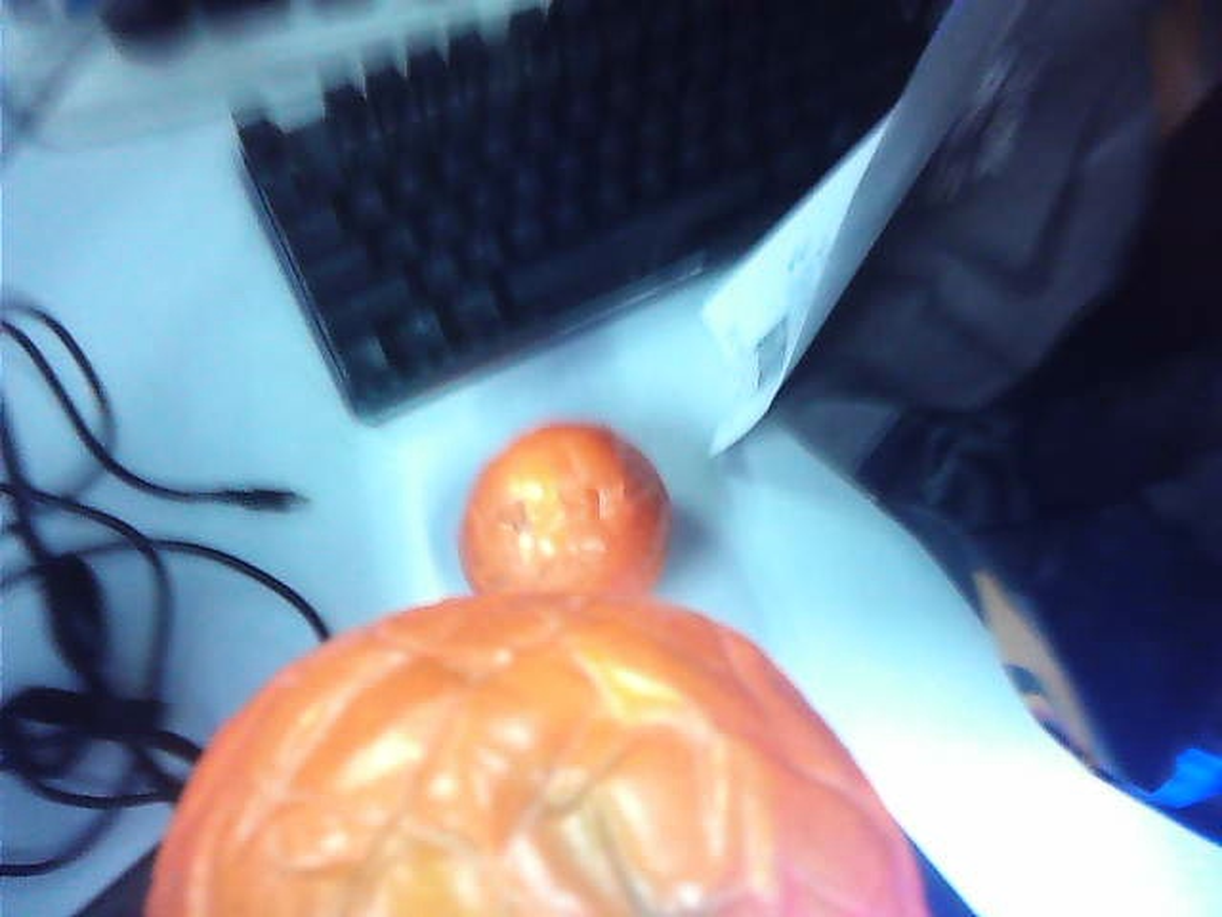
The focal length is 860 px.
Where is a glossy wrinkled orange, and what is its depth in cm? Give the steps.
Location: (569, 507)
Endpoints: (469, 507), (669, 510)
Size in the image = √((669 - 469)² + (510 - 507)²) = 200 px
True size ≈ 6.9 cm
Distance from the camera = focal length × true size / size in the image = 860 × 6.9 / 200 = 29.7 cm
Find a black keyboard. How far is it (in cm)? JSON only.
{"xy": [478, 199], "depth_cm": 35.9}
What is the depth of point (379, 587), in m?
0.349
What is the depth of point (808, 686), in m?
0.337
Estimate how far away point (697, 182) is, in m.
0.361
